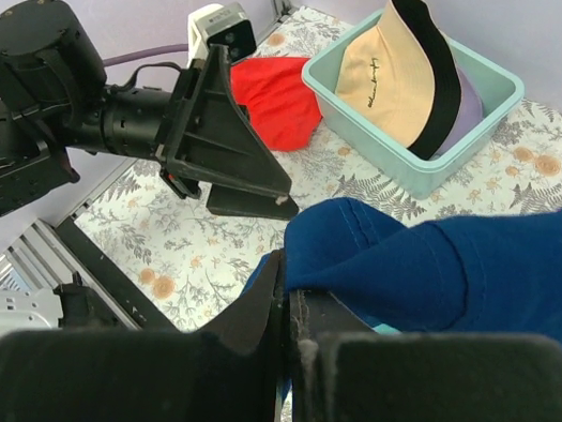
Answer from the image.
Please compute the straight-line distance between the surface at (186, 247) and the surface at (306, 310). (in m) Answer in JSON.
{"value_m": 0.687}
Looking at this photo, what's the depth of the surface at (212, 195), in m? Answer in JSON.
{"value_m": 0.349}
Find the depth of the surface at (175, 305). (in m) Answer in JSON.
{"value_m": 0.708}
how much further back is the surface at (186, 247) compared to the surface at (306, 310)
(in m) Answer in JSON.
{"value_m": 0.663}
